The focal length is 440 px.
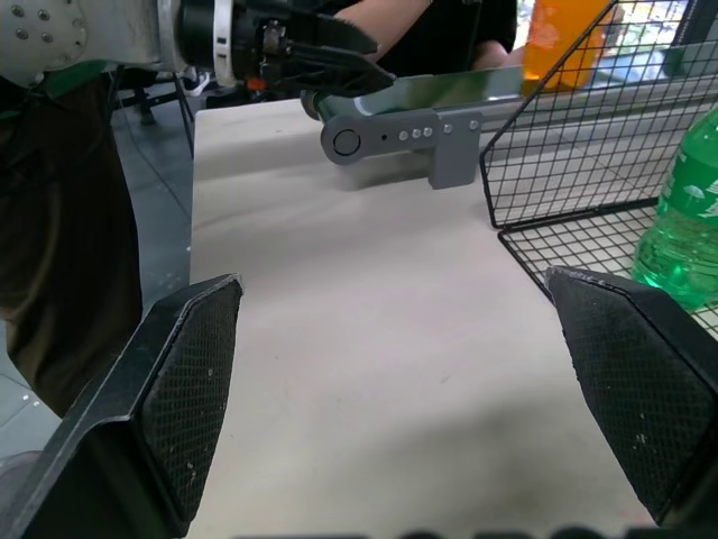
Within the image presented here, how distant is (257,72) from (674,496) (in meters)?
0.29

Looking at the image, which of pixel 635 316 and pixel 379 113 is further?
pixel 379 113

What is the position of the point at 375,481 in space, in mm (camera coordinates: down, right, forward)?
(96, 10, 198)

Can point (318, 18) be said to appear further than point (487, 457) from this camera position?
Yes

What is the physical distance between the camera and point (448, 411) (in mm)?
224

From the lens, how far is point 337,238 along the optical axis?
13.71 inches

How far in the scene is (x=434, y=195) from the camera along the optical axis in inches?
15.33

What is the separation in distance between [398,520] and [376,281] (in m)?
0.15

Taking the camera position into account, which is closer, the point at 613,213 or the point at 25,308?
the point at 613,213

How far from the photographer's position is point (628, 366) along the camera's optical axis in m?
0.07

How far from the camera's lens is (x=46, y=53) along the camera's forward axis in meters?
0.26

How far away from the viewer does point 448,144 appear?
0.37m

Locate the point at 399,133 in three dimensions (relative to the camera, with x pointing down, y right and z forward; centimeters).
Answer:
(-10.7, 3.7, 35.1)

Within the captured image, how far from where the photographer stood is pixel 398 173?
1.381ft

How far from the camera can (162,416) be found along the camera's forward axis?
0.06m

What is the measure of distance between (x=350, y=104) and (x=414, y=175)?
98mm

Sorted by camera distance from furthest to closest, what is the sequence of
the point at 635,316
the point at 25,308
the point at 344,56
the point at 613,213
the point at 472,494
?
the point at 25,308, the point at 613,213, the point at 344,56, the point at 472,494, the point at 635,316

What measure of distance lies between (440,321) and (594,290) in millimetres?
192

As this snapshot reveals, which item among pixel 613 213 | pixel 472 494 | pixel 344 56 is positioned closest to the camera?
pixel 472 494

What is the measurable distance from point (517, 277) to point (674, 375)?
24.7 centimetres

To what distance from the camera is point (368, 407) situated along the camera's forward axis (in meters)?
0.23

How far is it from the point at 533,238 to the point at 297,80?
205 mm

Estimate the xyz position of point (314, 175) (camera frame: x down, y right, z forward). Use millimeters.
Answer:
(-90, -38, 430)
